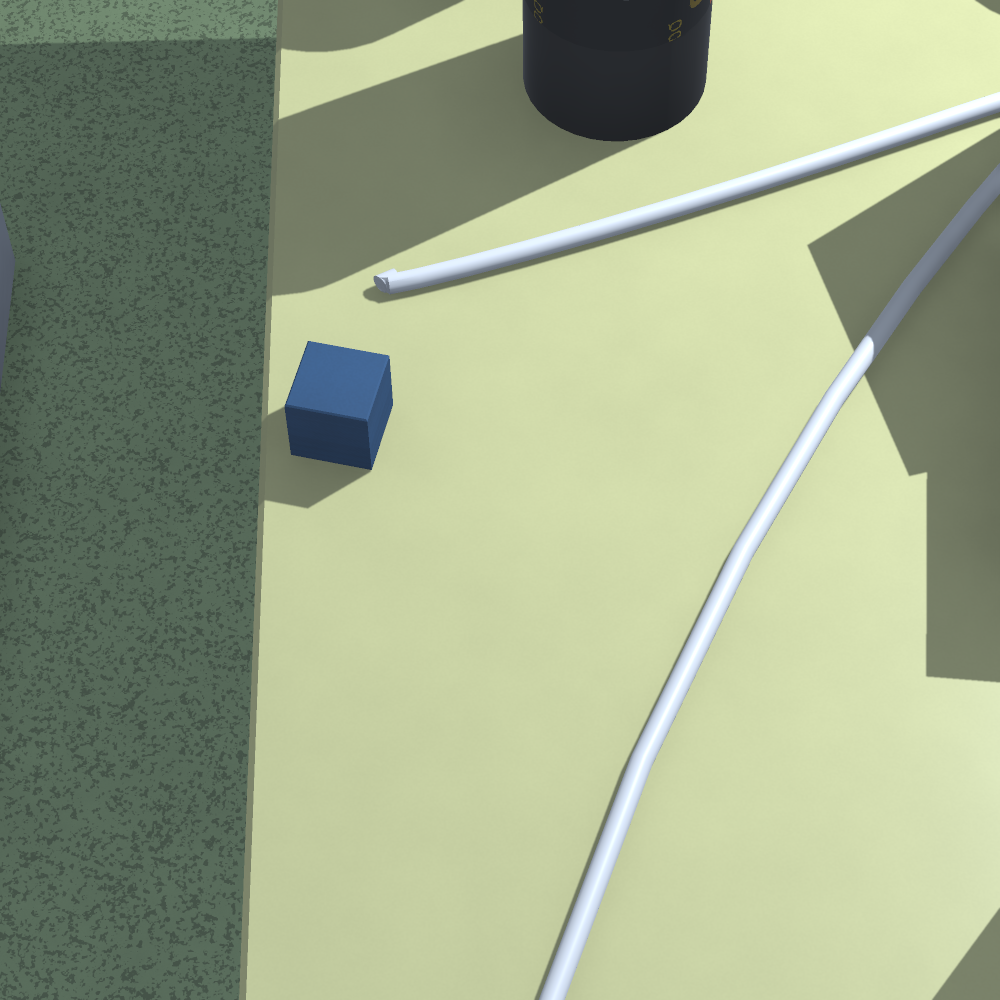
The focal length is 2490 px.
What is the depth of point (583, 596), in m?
0.70
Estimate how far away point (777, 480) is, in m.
0.71
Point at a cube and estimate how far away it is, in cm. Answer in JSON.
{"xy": [339, 405], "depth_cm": 70.7}
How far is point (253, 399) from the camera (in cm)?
167.7
